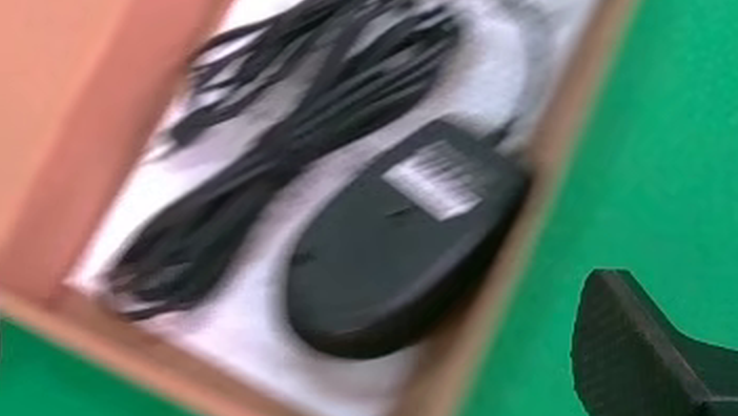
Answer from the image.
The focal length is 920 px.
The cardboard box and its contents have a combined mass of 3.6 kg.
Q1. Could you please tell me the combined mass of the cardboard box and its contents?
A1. 3.6 kg

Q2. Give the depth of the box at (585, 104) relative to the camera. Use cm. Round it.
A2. Approx. 35 cm.

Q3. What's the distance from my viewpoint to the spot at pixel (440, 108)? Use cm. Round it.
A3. Approx. 37 cm.

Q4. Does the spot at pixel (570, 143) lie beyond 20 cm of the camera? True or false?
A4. True.

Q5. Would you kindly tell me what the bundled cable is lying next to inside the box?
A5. A black, rounded device resembling a mouse.

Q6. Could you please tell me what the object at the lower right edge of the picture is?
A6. It appears to be a dark finger or jaw of the gripper.

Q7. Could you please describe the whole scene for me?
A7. An open cardboard box with a white interior base sits on a green surface. Inside it are a bundled black cable and a black, rounded device resembling a computer mouse, with a pale label on it. A dark gripper part shows at the lower right, and the picture is somewhat blurry.

